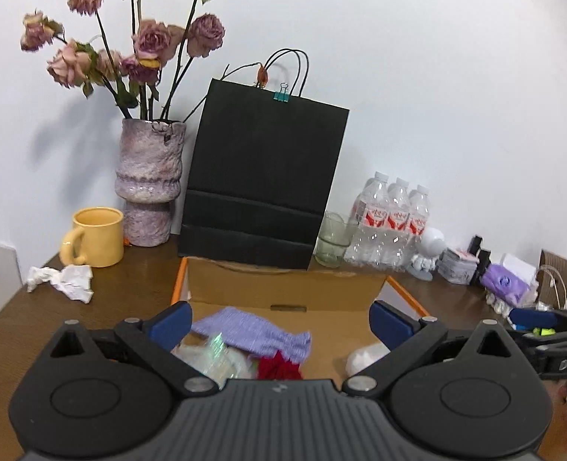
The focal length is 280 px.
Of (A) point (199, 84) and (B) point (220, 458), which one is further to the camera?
(A) point (199, 84)

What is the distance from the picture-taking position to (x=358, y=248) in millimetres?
651

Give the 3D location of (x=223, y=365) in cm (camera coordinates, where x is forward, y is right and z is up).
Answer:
(22.3, -5.3, -12.0)

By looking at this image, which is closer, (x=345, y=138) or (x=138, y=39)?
(x=138, y=39)

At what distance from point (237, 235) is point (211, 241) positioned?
5.1 centimetres

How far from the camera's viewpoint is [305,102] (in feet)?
1.501

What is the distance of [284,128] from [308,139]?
4.7cm

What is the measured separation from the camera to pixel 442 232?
72.1cm

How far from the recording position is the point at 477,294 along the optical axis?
650mm

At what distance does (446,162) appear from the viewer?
643 mm

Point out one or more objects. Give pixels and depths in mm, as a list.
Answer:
- crumpled tissue (65, 279): 312 mm

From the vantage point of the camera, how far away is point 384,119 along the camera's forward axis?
0.585 metres

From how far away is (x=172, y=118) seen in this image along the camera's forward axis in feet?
1.704

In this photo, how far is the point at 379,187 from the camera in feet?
1.996

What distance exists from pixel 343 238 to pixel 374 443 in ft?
1.906

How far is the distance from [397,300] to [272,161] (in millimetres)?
317

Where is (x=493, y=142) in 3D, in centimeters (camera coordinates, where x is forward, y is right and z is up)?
(63.7, 63.8, 26.9)

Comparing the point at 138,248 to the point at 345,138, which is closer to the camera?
the point at 138,248
